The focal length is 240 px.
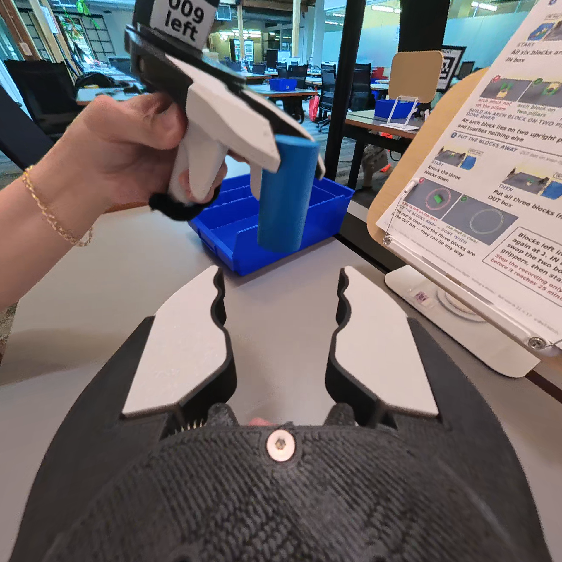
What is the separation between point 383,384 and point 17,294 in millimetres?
351

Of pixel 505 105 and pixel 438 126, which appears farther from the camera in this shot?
pixel 438 126

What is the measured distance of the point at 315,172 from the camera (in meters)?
0.138

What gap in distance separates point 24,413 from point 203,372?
348 mm

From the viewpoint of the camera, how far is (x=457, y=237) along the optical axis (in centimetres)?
29.0

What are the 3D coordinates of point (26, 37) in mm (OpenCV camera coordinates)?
(-3299, -3159, 3057)

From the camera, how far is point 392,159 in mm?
3193

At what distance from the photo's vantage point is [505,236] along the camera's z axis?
0.845ft

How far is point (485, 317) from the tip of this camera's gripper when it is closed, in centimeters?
26.3

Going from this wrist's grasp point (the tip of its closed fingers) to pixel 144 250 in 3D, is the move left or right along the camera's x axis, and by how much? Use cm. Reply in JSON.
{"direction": "left", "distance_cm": 28.6}

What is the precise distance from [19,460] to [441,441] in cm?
37.0

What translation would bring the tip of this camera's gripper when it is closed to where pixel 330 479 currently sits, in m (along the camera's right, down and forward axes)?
(0.009, 0.045, -0.100)

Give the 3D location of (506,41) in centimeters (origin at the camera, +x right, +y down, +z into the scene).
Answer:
(365.2, -389.0, 382.3)

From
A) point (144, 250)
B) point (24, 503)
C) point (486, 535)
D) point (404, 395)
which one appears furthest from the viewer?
point (144, 250)

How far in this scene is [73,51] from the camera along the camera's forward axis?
4.228 m

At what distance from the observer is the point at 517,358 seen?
0.321 m

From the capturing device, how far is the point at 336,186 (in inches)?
20.36

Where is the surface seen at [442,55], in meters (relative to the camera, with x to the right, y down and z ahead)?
(0.875, -1.221, 1.278)

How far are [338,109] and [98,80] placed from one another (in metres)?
3.703

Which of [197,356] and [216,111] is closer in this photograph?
[197,356]

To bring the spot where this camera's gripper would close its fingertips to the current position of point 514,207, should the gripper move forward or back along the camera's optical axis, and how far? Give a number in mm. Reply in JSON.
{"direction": "forward", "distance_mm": 110}

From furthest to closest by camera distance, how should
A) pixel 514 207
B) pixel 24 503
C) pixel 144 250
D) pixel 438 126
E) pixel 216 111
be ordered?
pixel 144 250 > pixel 438 126 > pixel 514 207 > pixel 24 503 > pixel 216 111

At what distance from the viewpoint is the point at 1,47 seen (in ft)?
11.357

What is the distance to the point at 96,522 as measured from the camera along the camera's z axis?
0.040m

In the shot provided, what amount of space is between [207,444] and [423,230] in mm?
356
